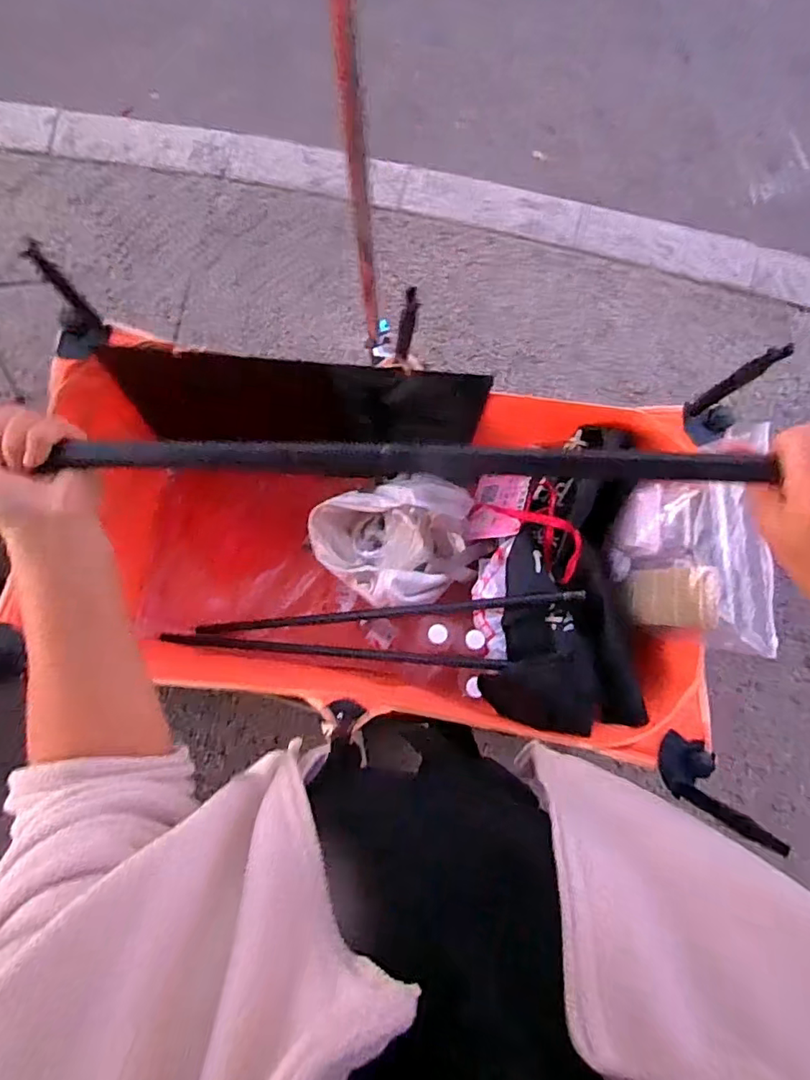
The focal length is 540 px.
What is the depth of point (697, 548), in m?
0.775
